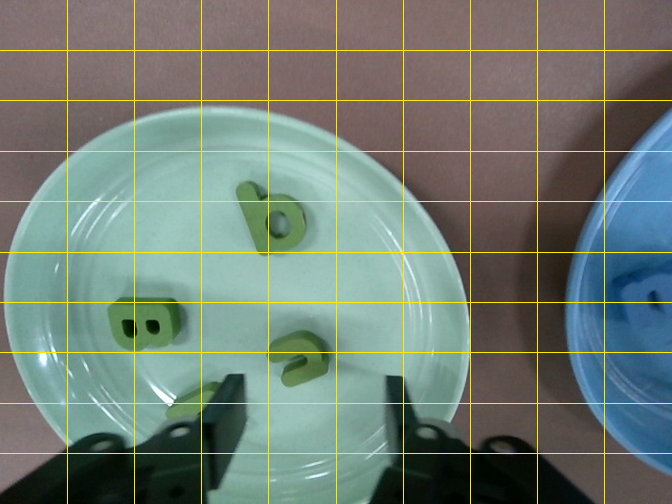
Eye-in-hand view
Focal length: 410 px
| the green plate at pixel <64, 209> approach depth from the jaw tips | 7 millimetres |
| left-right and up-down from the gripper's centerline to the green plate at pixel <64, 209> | Left 101 millimetres; up 81 millimetres |
